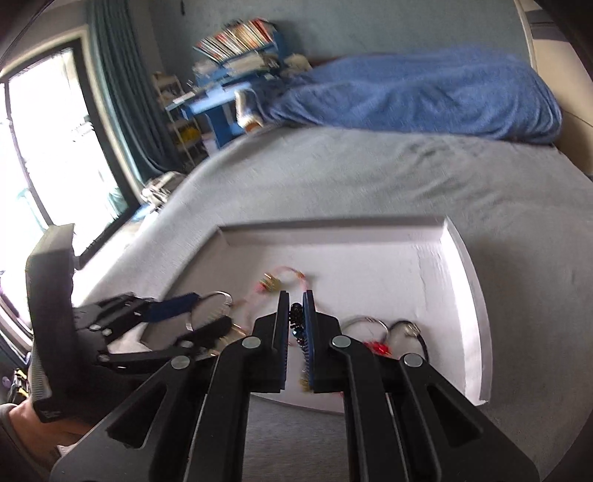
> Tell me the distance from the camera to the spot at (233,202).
It's 435 millimeters away.
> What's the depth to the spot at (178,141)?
About 1770 millimeters from the camera.
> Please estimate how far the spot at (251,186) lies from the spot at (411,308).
roughly 401 millimeters
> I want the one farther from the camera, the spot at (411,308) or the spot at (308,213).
The spot at (308,213) is deeper.
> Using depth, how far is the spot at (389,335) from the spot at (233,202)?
It's about 370 millimeters.
